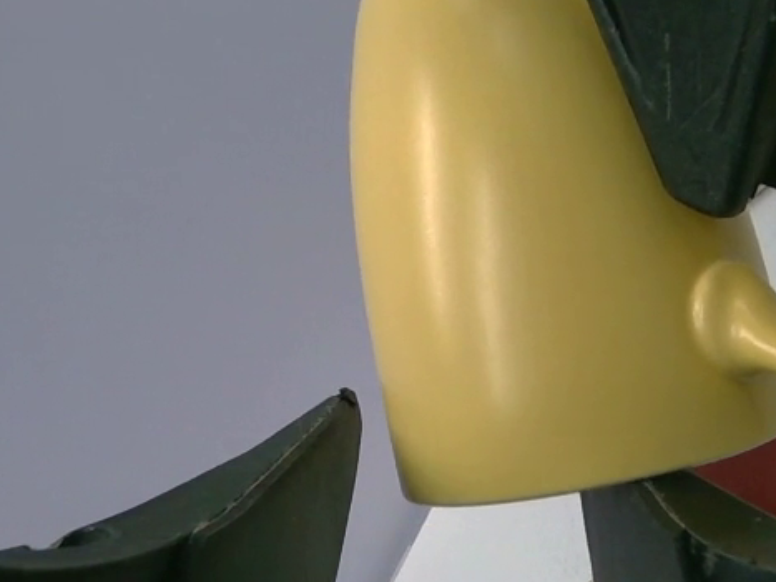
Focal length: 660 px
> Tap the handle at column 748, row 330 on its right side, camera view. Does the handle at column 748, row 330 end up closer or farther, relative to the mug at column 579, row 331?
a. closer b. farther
a
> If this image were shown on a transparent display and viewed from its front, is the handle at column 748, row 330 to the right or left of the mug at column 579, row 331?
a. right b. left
a
